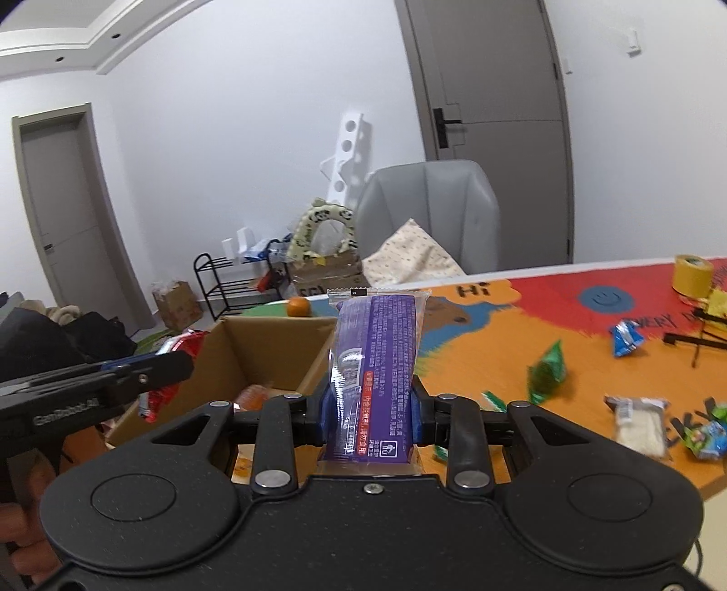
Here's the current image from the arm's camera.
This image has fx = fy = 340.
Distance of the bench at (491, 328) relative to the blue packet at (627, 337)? 0.184 m.
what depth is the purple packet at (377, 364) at 0.135 m.
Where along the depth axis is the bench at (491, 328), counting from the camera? 0.434 m.
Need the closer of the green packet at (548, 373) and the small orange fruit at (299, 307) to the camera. The green packet.
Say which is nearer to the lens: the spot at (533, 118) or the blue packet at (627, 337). The blue packet at (627, 337).
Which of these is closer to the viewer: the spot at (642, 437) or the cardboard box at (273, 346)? The spot at (642, 437).
